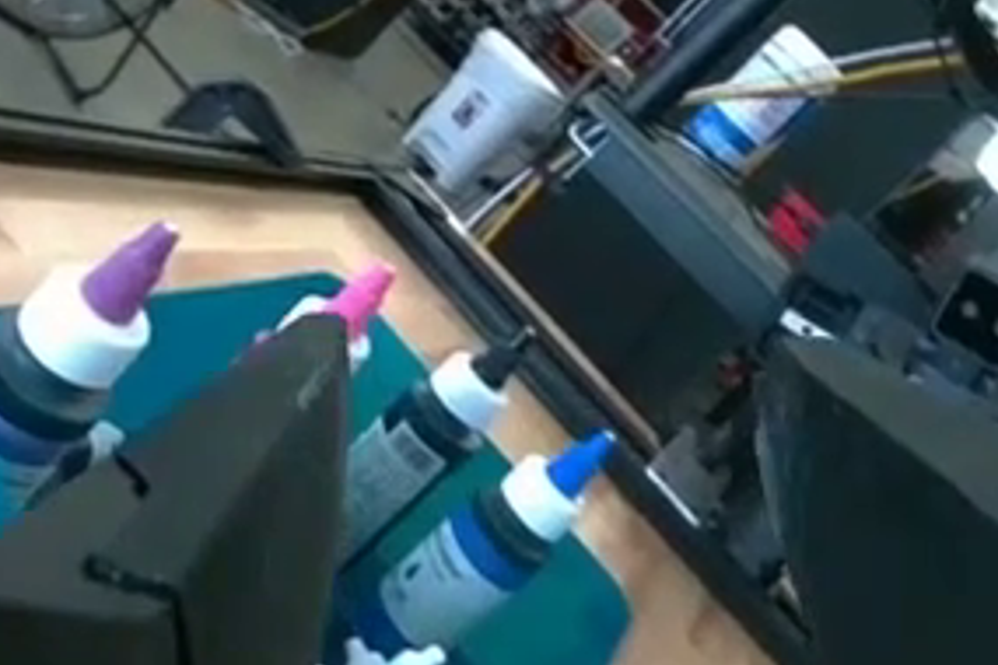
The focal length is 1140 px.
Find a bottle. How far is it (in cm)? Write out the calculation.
Pixel: (488, 547)
Edge pixels: (373, 644), (611, 448)
Size in pixels = sqrt((611 - 373)^2 + (644 - 448)^2) = 308 px
Actual size: about 11.1 cm
Depth = focal length * actual size / size in pixels = 1140 * 11.1 / 308 = 41.1 cm
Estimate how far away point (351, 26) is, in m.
4.722
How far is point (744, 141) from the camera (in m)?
1.610
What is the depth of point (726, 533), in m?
0.777
